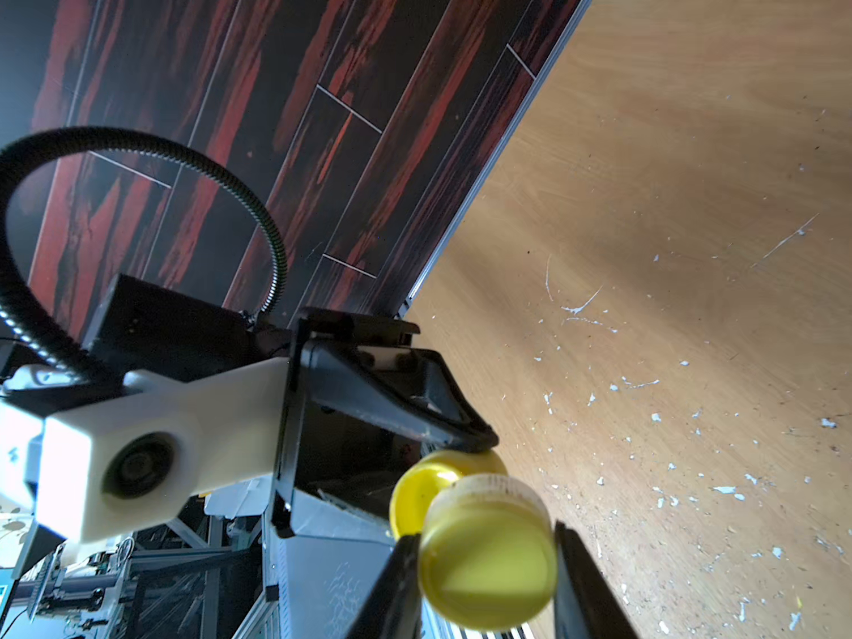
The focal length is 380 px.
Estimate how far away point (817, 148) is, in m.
0.308
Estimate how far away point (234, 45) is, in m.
0.507
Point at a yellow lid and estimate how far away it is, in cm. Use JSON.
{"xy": [489, 567], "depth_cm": 8.1}
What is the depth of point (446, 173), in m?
0.725
